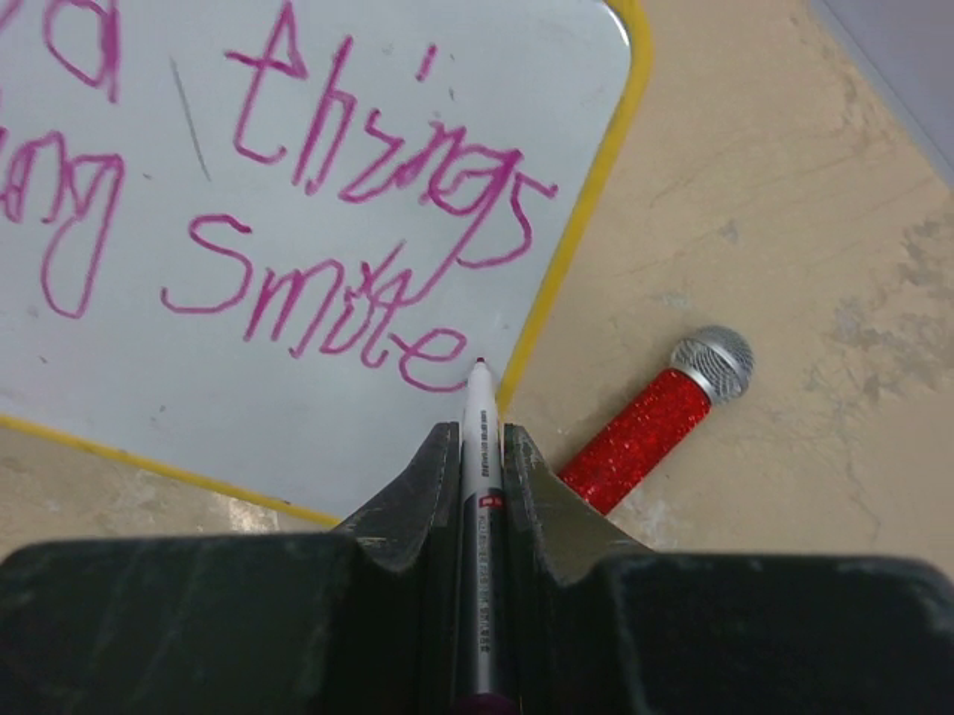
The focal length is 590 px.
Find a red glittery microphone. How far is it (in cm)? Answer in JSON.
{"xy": [707, 373], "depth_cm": 36.0}
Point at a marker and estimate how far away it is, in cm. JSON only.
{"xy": [485, 663], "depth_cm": 8.1}
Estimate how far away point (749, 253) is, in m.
0.424
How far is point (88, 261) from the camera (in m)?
0.189
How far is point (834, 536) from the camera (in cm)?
40.8
